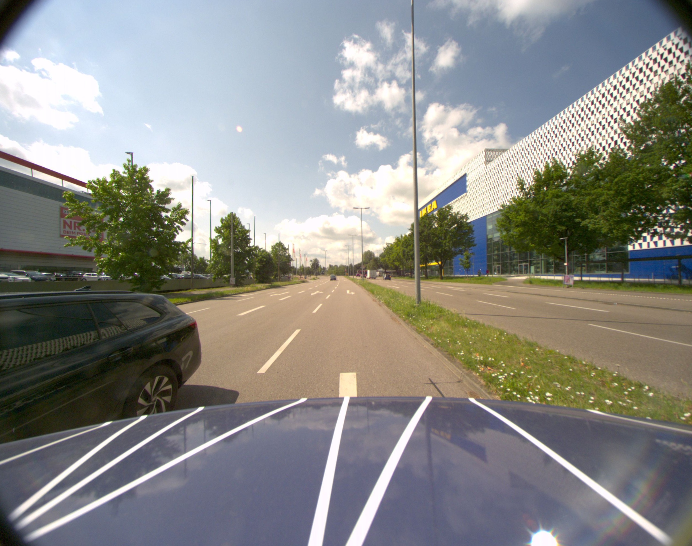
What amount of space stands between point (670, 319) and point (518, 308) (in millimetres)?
4589

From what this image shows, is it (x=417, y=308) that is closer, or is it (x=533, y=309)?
(x=417, y=308)

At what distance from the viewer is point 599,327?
7528 millimetres

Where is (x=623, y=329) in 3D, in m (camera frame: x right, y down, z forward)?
(8.03, 1.56, 7.05)

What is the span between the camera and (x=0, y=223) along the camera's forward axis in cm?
5233

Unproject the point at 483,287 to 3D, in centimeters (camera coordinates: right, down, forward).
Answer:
(1498, 132, 2677)

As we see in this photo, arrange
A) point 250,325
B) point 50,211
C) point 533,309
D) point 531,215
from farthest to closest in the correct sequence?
1. point 50,211
2. point 531,215
3. point 533,309
4. point 250,325

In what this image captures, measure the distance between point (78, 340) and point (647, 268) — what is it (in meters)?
48.4

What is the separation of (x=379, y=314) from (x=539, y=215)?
83.7ft

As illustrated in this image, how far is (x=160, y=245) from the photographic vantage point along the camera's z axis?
58.9 ft

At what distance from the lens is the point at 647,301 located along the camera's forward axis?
13.1m

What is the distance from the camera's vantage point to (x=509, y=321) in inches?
319

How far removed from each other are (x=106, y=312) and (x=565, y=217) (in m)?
32.5

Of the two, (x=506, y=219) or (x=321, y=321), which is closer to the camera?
(x=321, y=321)

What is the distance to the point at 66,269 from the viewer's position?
63209mm

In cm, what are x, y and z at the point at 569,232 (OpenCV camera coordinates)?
(2665, -524, 2922)

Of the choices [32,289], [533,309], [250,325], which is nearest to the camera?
[250,325]

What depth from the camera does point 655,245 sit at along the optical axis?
29327 mm

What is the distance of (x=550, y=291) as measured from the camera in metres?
20.2

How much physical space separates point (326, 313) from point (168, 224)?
59.4ft

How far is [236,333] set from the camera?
727 centimetres

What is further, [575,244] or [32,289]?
[575,244]

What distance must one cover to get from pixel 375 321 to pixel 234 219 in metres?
32.4
